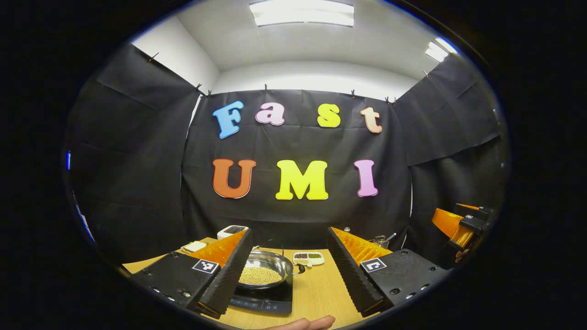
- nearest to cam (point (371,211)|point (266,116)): point (371,211)
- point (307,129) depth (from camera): 107.1 centimeters
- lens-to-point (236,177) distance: 95.5 centimeters
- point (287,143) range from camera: 104.1 centimeters
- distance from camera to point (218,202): 89.5 centimeters
